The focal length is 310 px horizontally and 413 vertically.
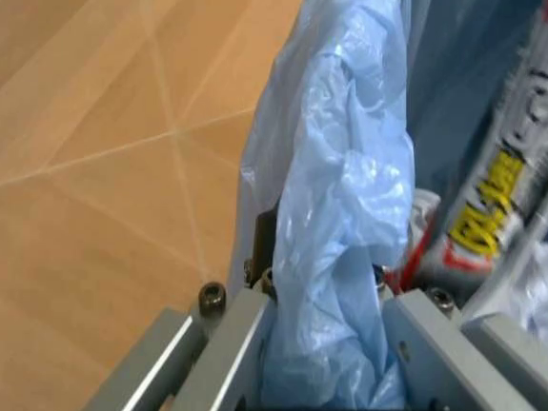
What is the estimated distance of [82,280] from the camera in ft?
1.469

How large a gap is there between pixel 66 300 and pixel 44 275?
0.149 ft

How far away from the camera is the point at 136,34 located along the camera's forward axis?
63.3 cm

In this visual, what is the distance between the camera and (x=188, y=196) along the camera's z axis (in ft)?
1.685

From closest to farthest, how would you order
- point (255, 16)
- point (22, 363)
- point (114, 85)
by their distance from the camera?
point (22, 363)
point (114, 85)
point (255, 16)

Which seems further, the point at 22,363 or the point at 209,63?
the point at 209,63

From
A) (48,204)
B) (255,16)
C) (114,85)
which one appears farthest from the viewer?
(255,16)

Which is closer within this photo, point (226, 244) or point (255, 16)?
point (226, 244)

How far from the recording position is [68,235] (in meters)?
0.469

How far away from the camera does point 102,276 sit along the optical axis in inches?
17.83

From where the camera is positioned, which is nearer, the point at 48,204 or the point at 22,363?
the point at 22,363

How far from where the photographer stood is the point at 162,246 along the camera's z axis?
47.8 centimetres

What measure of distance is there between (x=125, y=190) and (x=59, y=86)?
0.216m

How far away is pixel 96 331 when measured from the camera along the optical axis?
425 mm

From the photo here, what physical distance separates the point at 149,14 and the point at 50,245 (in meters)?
0.408

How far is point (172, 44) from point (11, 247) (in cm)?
38.8

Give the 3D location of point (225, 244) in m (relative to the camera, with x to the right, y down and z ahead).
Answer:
(-0.077, 0.047, 0.490)

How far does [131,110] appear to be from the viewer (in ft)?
1.845

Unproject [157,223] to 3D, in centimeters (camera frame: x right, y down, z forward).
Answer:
(-18.4, 2.1, 49.1)

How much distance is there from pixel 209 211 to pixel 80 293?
0.201 m

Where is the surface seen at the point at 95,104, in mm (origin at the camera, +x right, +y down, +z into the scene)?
(-322, -138, 559)

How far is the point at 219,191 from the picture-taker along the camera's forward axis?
52.3cm

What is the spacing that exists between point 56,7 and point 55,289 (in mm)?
462
